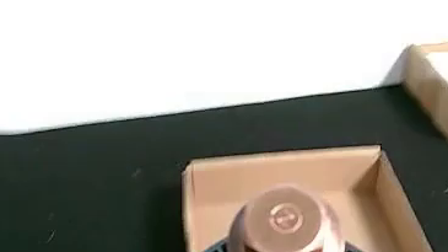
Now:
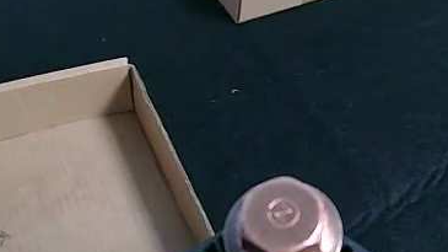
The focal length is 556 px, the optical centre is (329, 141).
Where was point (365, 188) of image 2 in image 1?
out of view
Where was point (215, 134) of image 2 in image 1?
[433, 218]
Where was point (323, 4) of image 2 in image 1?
out of view
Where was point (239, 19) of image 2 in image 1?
out of view
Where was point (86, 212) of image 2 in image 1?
out of view
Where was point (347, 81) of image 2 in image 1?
out of view
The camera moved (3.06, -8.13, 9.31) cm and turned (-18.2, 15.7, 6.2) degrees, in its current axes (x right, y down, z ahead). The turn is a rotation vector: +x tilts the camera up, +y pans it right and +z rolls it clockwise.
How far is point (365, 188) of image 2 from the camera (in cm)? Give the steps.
Match in image 1: out of view, so can't triangulate
Estimated depth ≈ 36.2 cm
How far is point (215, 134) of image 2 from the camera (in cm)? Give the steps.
Match in image 1: (433, 218)
Lens distortion: small
Corrected for the turn = (433, 218) rotated by (18.2, -15.7, -6.2) degrees = (277, 36)
Disparity in y = 36 − 134 = -98 px
Pixels from centre = 36 − 141 = -105 px
Depth = (focal length × move down − pixels from centre × move ahead) / disparity = (556 × (-8.13) − (-105) × 9.31) / (-98) = (-4520.28 − (-977.55)) / (-98) = -3542.73 / (-98) = 36.2 cm
